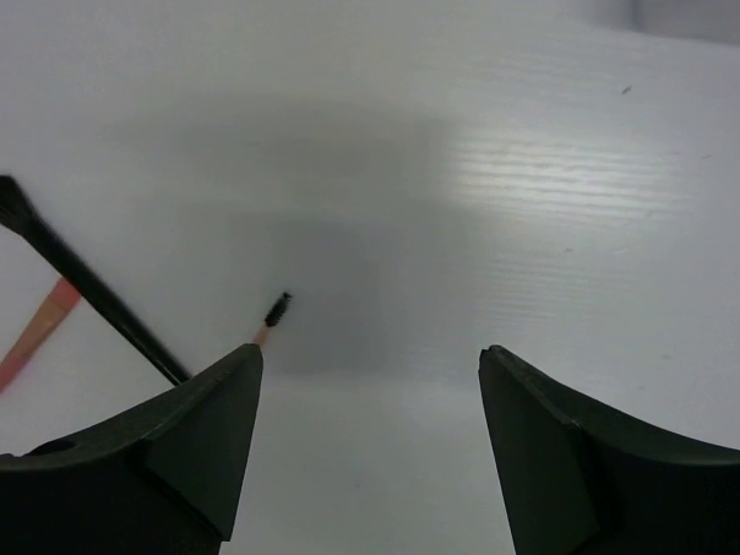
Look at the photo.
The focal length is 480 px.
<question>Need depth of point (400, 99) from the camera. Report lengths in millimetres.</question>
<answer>Somewhere near 233 millimetres.</answer>
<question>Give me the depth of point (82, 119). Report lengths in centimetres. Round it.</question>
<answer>It's roughly 25 centimetres from the lens.</answer>
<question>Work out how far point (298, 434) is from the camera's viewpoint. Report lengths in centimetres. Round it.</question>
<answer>Somewhere near 28 centimetres.</answer>
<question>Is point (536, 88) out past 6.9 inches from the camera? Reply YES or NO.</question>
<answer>YES.</answer>
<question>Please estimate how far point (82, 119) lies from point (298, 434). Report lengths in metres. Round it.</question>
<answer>The distance is about 0.21 metres.</answer>
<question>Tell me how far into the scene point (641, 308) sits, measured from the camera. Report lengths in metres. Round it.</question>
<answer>Its depth is about 0.24 metres.</answer>
